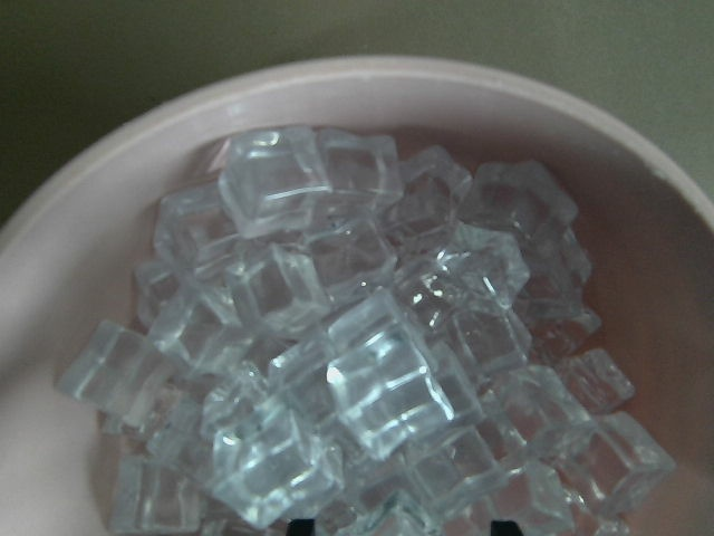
> Tell me how wide the ice at (273, 181) is.
Roughly 0.028 m
> Could you estimate how far the ice at (273, 181) is from the camera?
Roughly 0.132 m
